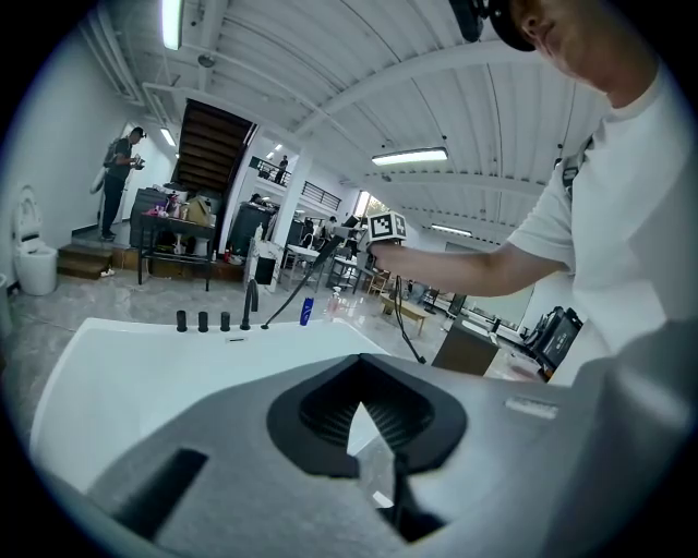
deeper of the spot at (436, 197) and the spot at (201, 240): spot at (436, 197)
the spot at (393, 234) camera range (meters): 0.37
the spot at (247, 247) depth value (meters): 2.61
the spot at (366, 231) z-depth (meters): 0.40
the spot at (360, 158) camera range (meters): 2.93
